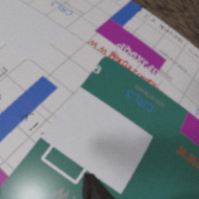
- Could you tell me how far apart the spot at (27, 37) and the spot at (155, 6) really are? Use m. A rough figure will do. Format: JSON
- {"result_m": 1.53}
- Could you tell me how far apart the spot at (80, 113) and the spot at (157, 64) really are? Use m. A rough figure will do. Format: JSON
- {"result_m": 0.15}
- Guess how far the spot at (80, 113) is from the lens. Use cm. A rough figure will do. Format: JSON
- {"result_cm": 30}
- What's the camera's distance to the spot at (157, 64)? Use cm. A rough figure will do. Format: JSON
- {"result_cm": 37}
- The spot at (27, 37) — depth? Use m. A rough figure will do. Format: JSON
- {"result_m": 0.33}
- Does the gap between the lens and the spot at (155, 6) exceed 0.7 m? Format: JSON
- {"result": true}
